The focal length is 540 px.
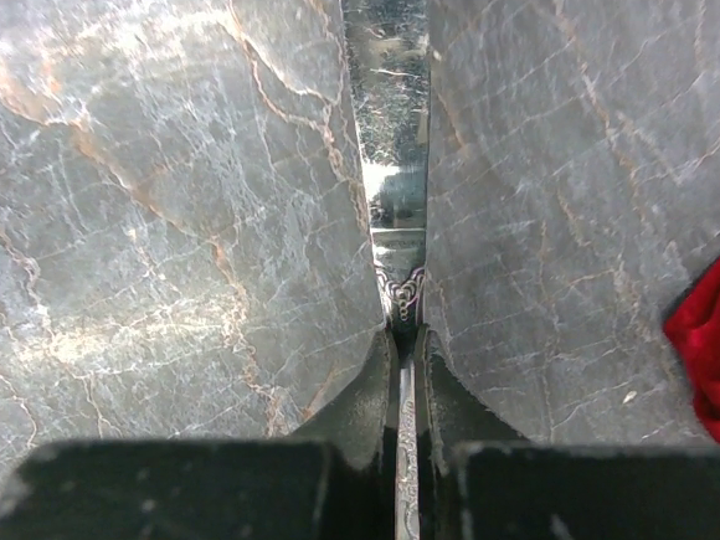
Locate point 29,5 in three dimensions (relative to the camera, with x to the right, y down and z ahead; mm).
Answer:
(-89, -71, 156)

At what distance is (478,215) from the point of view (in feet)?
0.580

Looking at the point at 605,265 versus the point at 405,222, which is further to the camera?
the point at 605,265

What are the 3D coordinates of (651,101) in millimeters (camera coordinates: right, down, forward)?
(100, -58, 175)

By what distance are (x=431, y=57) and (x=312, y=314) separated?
0.294ft

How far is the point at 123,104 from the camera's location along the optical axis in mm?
162

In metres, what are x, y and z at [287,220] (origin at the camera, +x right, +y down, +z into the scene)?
(-0.022, -0.015, 0.171)

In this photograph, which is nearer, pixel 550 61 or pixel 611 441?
pixel 550 61

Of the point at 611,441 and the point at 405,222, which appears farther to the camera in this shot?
the point at 611,441

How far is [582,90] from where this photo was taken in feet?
0.567

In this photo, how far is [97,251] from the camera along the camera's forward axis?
0.168 metres

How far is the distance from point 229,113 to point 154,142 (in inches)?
0.91

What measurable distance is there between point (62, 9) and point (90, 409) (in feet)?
0.382

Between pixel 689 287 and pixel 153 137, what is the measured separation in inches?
7.49

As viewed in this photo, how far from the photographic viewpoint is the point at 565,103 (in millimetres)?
173

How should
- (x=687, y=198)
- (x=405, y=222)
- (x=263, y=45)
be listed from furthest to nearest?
(x=687, y=198)
(x=263, y=45)
(x=405, y=222)

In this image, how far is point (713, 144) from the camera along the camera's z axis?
0.180 meters

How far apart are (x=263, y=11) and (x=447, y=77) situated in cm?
5.8

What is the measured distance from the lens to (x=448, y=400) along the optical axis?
93 mm

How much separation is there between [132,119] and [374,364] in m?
0.105

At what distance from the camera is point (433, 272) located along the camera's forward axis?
17.9cm

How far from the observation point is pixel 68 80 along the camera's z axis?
0.160 m

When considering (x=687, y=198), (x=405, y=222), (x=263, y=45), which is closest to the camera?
(x=405, y=222)
